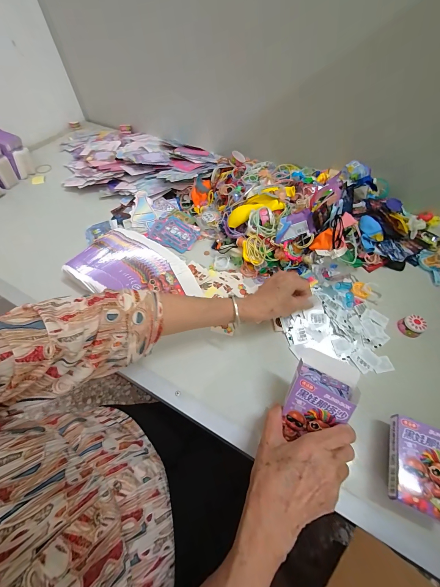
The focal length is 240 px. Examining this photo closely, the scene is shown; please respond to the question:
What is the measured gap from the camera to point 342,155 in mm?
634

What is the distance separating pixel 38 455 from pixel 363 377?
0.421 m

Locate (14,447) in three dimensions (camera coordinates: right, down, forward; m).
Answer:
(-0.184, 0.137, 0.218)

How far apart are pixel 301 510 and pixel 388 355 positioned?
27.8 cm

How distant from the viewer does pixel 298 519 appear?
0.728 ft

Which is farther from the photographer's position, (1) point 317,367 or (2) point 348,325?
(2) point 348,325

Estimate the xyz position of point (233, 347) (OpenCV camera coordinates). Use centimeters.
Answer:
(2.3, 8.9, 40.4)

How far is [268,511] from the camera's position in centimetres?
22.1

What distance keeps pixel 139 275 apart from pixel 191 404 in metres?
0.234

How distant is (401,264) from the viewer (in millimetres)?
487

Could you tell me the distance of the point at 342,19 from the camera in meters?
0.408

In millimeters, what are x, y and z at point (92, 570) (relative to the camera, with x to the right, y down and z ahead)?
(-112, 244, 214)

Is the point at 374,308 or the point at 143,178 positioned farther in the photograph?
the point at 143,178

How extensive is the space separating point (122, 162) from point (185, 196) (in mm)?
229

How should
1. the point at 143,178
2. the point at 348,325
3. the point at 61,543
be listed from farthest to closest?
the point at 143,178 → the point at 348,325 → the point at 61,543

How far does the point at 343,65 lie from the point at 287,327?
51.0cm

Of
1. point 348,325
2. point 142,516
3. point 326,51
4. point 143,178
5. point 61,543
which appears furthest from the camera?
point 143,178

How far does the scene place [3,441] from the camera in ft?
0.689

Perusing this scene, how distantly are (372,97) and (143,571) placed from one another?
87.4 centimetres

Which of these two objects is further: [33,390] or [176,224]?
[176,224]

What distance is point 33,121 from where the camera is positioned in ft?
2.611

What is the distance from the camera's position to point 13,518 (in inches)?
7.35

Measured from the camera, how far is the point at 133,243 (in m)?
0.469
